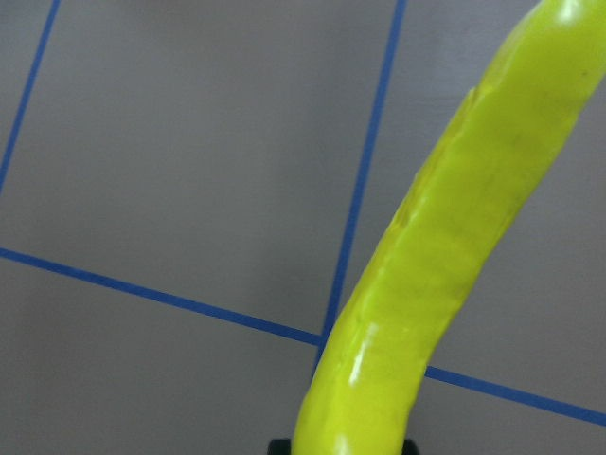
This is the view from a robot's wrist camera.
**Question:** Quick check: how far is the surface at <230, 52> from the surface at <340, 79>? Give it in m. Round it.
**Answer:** 0.12

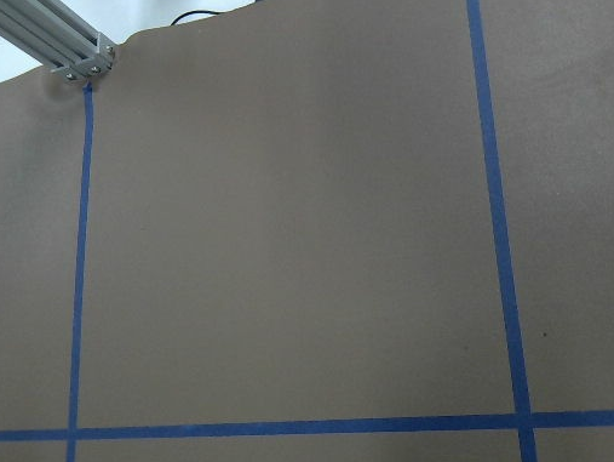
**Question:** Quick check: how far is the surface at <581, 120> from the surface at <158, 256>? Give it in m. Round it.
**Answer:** 0.38

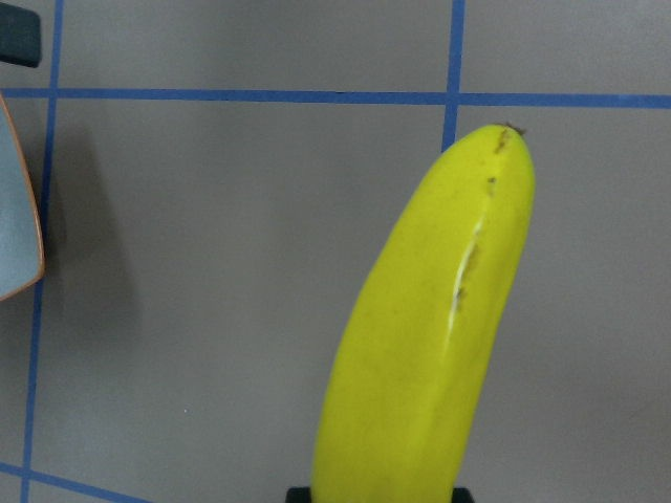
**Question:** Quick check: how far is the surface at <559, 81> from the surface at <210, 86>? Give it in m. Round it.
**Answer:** 0.30

